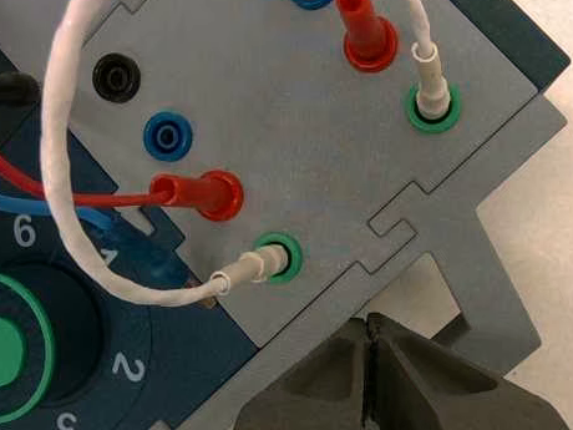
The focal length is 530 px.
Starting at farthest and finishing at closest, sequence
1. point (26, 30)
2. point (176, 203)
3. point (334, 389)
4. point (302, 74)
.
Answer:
point (26, 30)
point (302, 74)
point (176, 203)
point (334, 389)

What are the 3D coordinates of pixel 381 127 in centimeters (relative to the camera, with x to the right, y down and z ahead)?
(2.5, -2.2, 13.5)

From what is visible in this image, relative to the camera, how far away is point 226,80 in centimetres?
14.7

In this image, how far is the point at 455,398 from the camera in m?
0.084

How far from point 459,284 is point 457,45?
6.0 cm

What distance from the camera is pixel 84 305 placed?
0.158 m

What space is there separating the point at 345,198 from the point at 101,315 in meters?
0.081

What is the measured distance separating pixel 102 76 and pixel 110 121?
0.041ft

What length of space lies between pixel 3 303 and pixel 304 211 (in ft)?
0.272

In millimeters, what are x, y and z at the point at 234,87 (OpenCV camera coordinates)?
(-13, -34, 147)

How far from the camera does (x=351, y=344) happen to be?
4.40 inches

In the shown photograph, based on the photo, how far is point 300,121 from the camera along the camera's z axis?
0.464 ft

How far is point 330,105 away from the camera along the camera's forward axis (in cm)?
13.9

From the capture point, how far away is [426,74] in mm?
104

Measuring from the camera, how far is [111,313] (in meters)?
0.159

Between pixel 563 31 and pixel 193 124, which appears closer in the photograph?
pixel 193 124

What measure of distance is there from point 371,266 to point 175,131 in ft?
0.214

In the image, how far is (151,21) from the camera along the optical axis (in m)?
0.154

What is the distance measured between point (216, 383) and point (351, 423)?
0.264 ft

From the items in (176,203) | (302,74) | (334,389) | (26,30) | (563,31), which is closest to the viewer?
(334,389)

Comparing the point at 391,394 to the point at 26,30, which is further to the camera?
the point at 26,30

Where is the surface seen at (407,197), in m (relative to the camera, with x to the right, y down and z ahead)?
(0.031, -0.004, 0.134)

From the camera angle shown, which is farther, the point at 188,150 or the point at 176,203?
the point at 188,150
